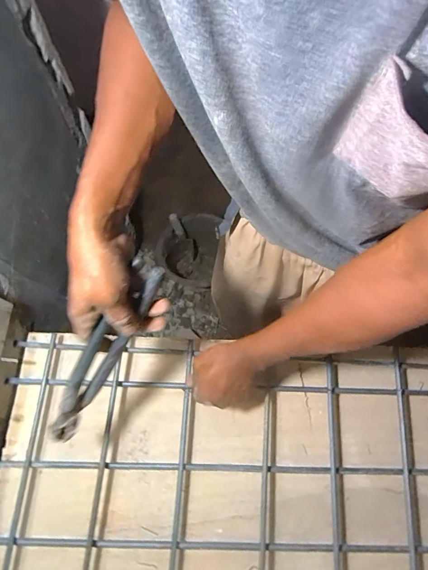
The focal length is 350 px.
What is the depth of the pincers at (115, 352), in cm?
39.0
